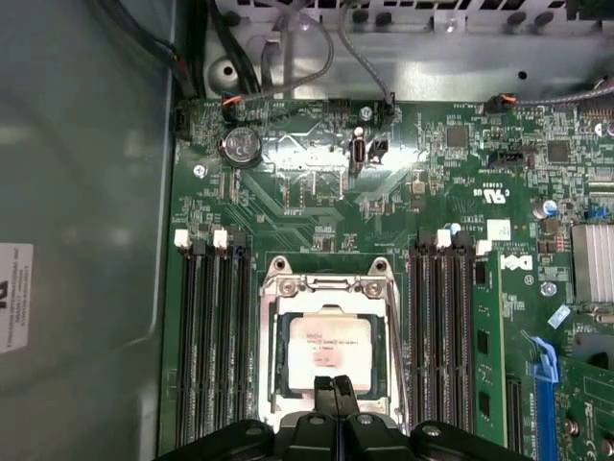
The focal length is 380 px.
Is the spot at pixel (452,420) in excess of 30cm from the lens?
no

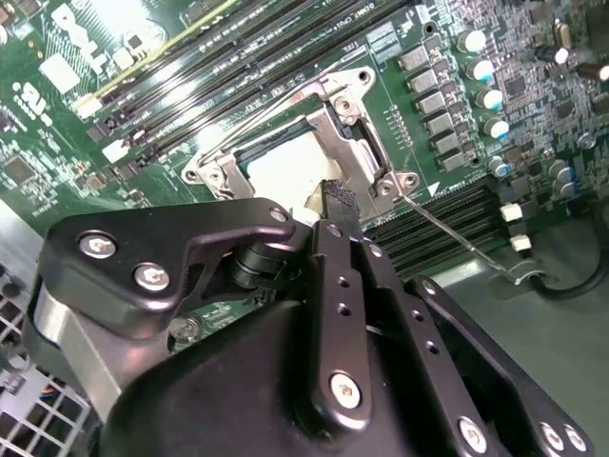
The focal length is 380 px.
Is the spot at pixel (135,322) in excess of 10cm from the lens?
no

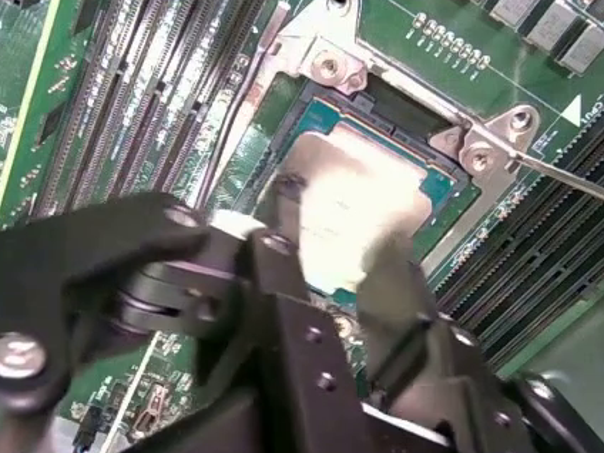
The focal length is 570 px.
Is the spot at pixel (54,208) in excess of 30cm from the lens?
no

